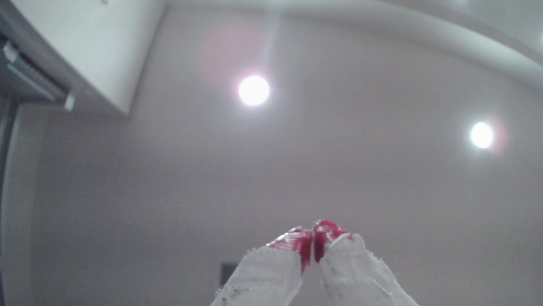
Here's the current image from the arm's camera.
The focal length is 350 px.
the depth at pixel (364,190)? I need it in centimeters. 101.4 centimeters
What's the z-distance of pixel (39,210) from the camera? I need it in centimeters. 99.8 centimeters
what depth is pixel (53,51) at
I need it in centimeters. 55.8 centimeters
